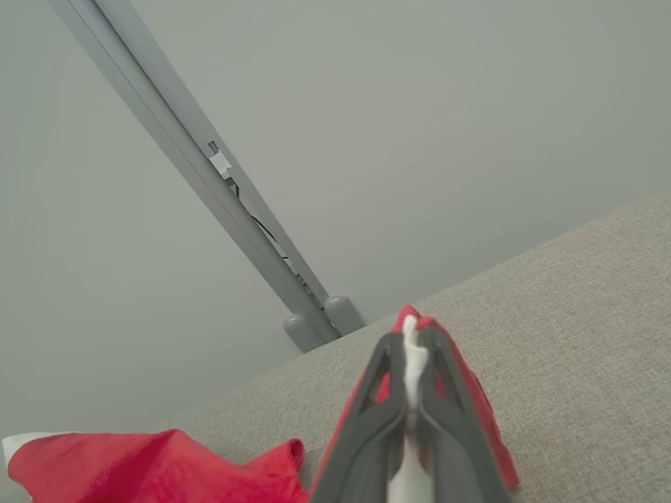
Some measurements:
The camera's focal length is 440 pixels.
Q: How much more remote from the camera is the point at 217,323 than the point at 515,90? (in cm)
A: 16.0 centimetres
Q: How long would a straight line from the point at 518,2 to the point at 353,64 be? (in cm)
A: 19.6 centimetres
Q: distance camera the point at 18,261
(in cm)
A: 65.3 centimetres
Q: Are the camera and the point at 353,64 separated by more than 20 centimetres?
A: Yes
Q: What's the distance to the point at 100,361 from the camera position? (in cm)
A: 72.6 centimetres
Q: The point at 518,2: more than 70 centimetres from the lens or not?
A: No
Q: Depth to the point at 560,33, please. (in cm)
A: 50.8 centimetres
